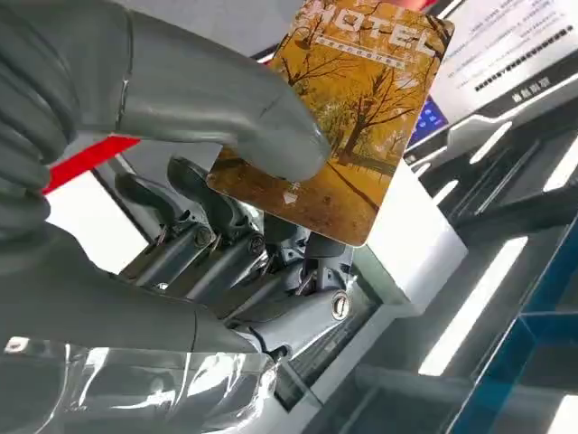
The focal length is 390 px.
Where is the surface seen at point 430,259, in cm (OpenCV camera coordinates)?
(154.0, 46.7, 414.0)

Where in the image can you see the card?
(336, 121)

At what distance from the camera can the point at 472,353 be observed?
2811mm

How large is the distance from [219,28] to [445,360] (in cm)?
286.0

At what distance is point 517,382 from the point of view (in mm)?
2141

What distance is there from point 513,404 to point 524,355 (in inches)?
13.31

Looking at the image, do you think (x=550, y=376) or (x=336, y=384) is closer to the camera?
(x=550, y=376)

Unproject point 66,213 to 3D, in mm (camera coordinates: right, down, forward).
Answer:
(-1745, -24, 3196)

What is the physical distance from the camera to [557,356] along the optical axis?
208.9cm

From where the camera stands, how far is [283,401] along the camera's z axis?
3.44 metres

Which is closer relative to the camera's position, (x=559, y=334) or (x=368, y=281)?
(x=559, y=334)

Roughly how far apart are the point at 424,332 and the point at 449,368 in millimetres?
858

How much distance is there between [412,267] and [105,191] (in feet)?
9.75

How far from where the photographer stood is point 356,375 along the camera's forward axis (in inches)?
146.78

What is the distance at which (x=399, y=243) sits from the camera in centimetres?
396.7

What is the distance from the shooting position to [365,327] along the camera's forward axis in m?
4.06

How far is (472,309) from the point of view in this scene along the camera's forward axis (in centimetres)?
313.7
